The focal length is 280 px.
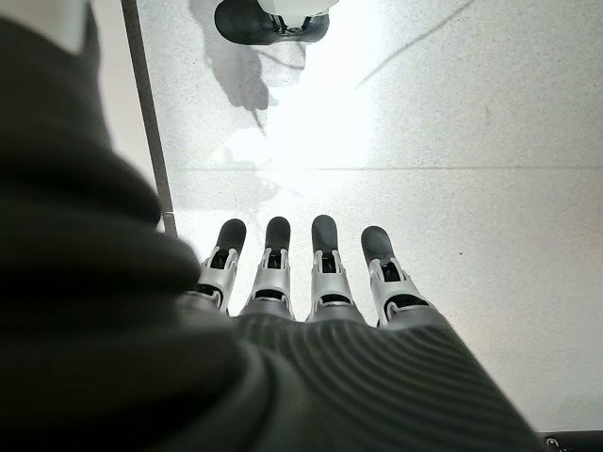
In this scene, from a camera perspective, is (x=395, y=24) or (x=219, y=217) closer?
(x=395, y=24)

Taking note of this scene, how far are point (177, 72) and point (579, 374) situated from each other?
3.675 feet

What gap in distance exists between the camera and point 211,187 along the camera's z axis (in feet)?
1.909

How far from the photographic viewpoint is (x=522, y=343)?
0.638 meters

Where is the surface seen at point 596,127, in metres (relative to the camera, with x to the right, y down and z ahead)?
(0.537, -0.171, 0.454)

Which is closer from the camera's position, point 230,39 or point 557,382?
point 230,39

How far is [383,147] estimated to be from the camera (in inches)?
20.28

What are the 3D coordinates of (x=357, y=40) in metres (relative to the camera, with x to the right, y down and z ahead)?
(0.129, -0.304, 0.453)

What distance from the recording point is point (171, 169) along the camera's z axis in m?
0.569

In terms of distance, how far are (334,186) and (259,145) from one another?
169 millimetres

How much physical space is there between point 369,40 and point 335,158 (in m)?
0.192

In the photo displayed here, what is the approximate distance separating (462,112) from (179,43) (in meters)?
0.493

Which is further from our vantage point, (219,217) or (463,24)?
(219,217)

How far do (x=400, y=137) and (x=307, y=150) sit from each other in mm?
167

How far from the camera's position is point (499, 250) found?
1.843 feet

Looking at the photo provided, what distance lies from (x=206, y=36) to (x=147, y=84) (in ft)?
0.444

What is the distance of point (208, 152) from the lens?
0.551 metres

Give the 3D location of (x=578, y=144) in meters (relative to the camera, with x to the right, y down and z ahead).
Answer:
(0.516, -0.145, 0.468)

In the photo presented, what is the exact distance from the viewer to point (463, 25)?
0.427m

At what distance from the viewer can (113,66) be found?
1.234 feet

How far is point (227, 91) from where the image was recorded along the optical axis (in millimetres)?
503
